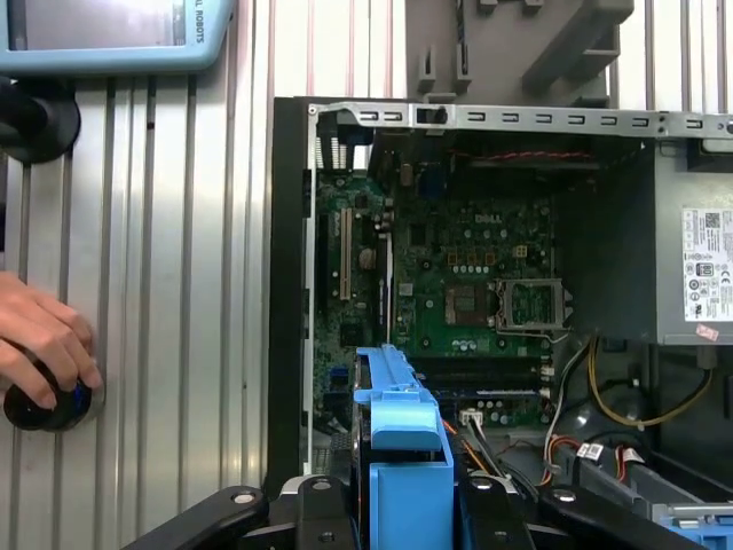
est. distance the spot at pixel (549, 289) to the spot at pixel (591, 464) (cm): 15.7
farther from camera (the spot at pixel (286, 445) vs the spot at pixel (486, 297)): spot at pixel (486, 297)
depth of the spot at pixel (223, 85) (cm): 45.9
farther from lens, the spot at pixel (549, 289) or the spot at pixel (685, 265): spot at pixel (549, 289)
